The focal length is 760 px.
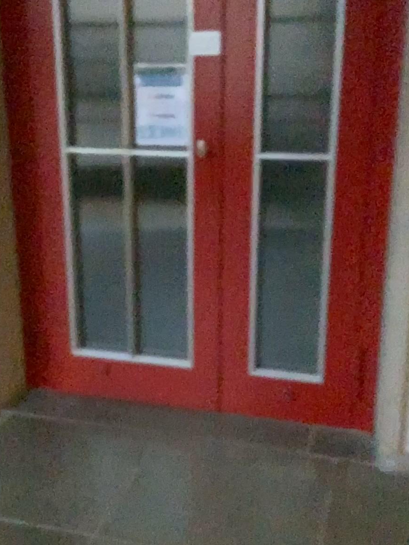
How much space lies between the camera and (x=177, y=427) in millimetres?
3034

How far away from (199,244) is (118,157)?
47cm

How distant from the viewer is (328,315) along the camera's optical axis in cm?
289

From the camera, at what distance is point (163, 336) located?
3.40 m

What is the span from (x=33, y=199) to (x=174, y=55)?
0.83 metres

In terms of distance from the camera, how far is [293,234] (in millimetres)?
2858

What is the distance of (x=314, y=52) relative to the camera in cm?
268

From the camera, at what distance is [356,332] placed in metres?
2.89

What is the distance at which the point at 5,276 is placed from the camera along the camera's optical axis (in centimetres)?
313

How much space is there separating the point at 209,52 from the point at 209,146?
0.34m

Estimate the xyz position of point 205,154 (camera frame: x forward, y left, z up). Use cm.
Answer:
(287, 0, 45)

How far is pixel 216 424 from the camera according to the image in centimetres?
306

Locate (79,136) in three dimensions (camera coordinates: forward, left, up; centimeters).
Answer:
(304, 50, 55)

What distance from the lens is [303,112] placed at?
2743 mm

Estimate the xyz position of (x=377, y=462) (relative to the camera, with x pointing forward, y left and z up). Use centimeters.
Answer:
(273, -62, -68)
